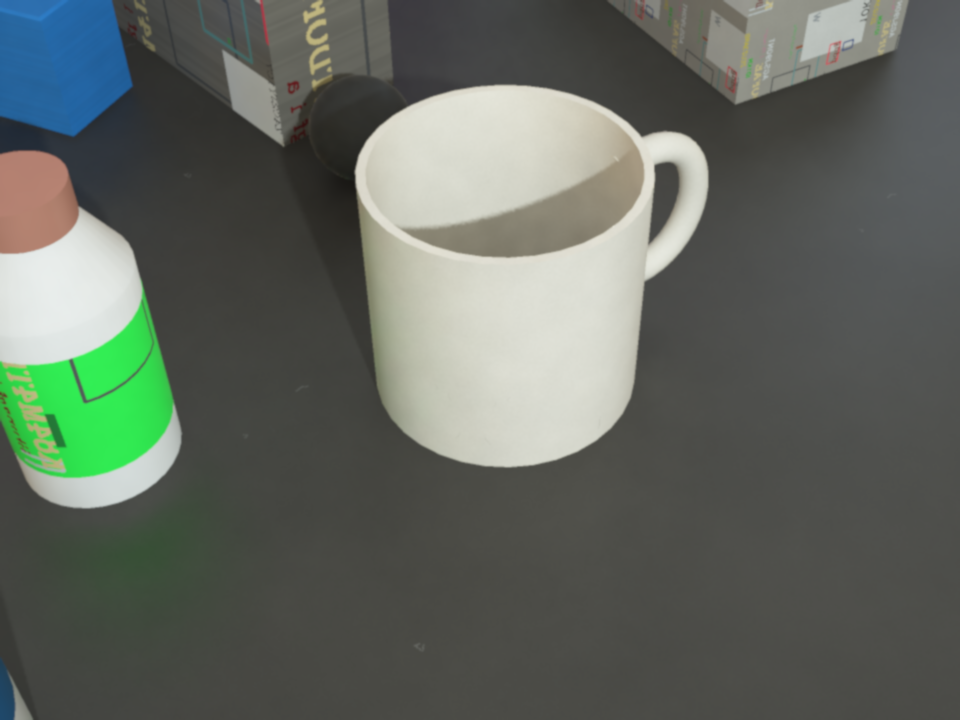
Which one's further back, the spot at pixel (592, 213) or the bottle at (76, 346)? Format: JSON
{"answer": "spot at pixel (592, 213)"}
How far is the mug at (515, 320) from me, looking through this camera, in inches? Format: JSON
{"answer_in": 14.5}
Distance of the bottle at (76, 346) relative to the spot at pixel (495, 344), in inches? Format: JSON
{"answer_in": 4.8}
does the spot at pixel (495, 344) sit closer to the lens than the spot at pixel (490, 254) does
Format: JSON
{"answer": true}
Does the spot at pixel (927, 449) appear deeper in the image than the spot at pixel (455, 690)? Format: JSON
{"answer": true}
